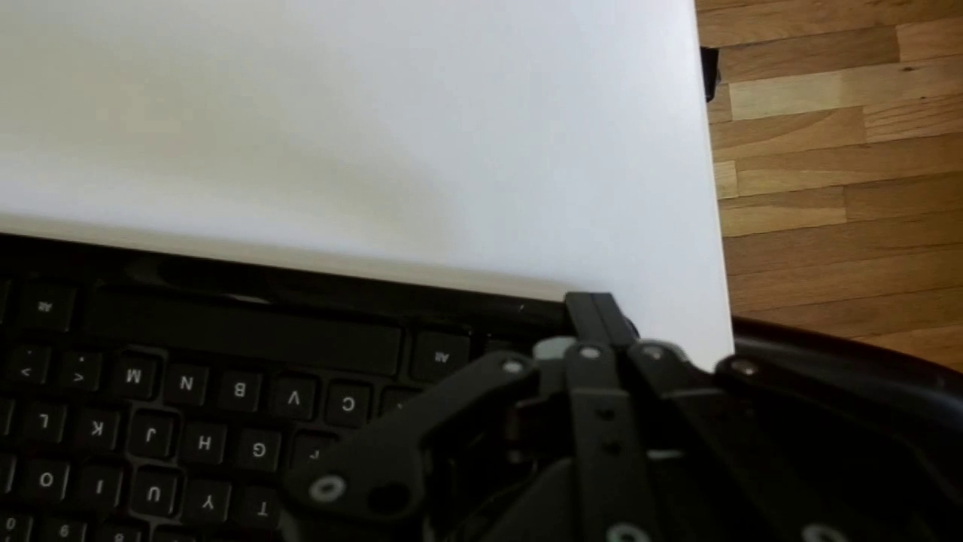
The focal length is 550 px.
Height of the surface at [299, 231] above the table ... 0.00 meters
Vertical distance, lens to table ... 0.21 meters
